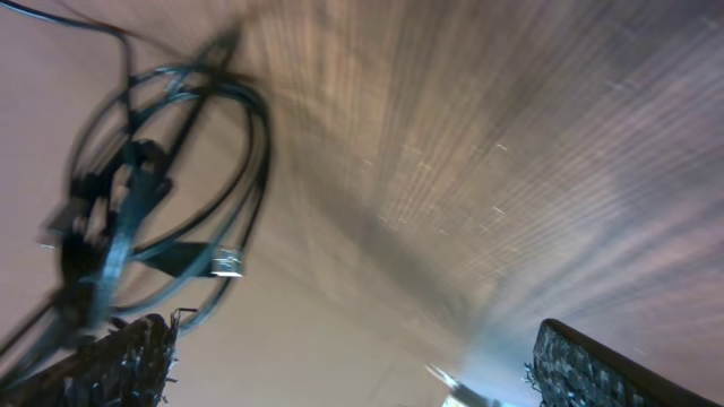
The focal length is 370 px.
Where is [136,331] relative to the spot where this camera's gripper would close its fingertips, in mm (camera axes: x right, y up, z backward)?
(-49, 6, 14)

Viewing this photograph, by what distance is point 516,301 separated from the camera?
0.771 ft

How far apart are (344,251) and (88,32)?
27.8cm

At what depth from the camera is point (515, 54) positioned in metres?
0.10

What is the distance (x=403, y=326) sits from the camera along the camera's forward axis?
1.770 feet

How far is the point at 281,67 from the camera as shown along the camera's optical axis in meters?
0.17

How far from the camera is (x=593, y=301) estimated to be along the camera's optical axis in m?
0.18

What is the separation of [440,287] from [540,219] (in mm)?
159

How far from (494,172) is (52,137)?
0.59 meters

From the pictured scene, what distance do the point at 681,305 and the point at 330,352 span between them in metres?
0.80

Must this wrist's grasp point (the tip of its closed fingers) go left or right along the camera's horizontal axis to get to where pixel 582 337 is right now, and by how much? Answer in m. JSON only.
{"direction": "right", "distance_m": 0.048}

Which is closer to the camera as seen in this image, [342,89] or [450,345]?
[342,89]

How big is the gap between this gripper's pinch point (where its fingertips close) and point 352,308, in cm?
62.2

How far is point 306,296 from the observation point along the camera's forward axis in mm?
911

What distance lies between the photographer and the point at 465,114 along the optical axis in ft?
0.42

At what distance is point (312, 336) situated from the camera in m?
0.87

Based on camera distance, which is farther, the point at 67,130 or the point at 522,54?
the point at 67,130

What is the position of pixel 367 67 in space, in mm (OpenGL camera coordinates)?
(3, 50, -135)

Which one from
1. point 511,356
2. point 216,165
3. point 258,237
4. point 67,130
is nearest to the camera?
point 511,356

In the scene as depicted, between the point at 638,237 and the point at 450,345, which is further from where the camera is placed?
the point at 450,345

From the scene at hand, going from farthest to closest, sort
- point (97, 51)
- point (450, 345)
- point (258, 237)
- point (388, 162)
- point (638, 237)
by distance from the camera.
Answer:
point (258, 237) → point (450, 345) → point (97, 51) → point (388, 162) → point (638, 237)

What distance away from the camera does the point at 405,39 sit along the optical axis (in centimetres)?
11.5

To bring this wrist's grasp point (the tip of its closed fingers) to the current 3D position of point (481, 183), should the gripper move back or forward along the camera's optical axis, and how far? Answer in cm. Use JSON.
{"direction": "forward", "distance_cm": 5.9}

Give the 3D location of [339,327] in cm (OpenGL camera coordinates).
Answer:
(-4.5, -30.2, -88.3)

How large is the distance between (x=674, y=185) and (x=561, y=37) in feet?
0.18

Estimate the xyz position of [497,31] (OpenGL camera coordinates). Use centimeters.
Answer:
(3.6, 4.5, -9.6)

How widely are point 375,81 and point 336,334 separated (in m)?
0.82
